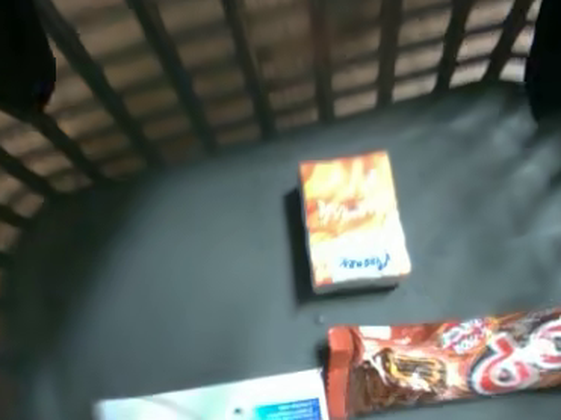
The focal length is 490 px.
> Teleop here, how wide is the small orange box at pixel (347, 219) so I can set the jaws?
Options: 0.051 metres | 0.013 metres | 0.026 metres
0.051 metres
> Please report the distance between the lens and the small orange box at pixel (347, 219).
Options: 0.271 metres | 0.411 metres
0.271 metres
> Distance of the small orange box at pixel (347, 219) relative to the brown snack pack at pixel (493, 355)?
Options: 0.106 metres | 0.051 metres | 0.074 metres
0.106 metres
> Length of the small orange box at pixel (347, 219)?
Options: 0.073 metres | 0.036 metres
0.073 metres
